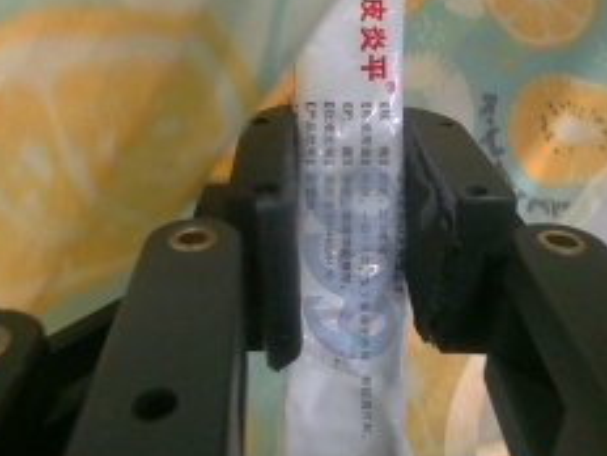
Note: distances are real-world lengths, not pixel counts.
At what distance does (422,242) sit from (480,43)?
0.436 feet

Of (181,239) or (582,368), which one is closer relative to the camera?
(582,368)

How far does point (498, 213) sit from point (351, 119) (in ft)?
0.096

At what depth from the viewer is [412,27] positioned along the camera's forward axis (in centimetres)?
19.4

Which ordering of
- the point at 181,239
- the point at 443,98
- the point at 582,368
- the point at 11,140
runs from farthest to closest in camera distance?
1. the point at 443,98
2. the point at 11,140
3. the point at 181,239
4. the point at 582,368

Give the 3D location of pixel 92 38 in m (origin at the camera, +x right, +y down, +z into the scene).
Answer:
(-0.062, -0.056, 0.167)

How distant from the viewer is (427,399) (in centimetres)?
16.1

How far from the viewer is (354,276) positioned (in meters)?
0.098

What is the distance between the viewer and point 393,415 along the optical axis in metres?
0.094

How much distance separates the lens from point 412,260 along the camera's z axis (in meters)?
0.095

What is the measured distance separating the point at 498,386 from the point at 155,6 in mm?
144

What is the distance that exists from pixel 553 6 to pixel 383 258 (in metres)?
0.159

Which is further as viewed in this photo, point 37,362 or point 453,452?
point 453,452

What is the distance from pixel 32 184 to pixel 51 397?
0.108m

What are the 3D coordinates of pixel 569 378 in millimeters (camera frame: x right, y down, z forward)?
(29, 16, 62)

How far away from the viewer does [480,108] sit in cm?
19.1

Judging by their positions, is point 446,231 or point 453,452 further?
point 453,452

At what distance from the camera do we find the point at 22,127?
16.0 cm

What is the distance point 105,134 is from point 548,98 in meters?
0.148

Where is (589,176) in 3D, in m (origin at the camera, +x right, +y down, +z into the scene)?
(0.093, -0.017, 0.182)

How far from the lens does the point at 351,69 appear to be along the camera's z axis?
0.311 feet

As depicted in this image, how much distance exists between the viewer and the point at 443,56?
0.633 feet

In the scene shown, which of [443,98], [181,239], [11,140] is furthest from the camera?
[443,98]
